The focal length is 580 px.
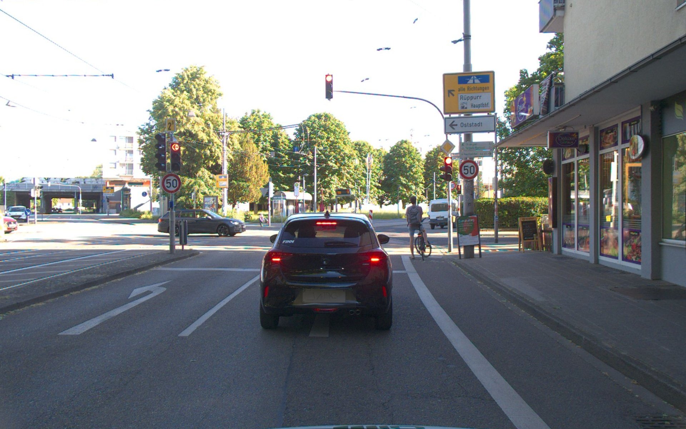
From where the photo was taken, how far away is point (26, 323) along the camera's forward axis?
24.9 feet

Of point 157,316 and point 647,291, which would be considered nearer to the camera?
point 157,316

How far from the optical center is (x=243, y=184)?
6217 cm

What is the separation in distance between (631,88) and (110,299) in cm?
929

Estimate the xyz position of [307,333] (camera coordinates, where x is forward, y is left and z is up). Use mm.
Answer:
(6953, 498, -1403)

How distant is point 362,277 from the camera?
22.9ft

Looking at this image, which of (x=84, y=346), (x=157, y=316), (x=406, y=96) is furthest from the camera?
(x=406, y=96)

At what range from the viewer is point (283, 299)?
6949mm

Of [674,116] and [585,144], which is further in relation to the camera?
[585,144]

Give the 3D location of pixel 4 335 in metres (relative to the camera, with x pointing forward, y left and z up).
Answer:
(6.89, 4.11, -1.41)

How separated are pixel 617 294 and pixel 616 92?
330cm

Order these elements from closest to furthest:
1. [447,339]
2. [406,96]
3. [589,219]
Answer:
[447,339], [589,219], [406,96]

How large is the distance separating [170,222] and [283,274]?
2527 cm

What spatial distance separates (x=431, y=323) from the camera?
7.83 meters

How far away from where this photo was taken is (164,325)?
752cm

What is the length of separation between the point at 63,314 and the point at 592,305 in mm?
7586

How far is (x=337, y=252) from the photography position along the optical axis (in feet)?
22.7

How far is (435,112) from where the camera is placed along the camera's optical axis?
17.7 metres

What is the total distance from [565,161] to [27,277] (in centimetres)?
1397

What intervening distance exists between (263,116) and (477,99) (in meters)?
61.7

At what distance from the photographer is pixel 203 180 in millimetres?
60142

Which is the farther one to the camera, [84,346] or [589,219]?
[589,219]

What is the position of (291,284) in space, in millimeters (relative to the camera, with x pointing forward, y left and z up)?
(6988, 691, -845)
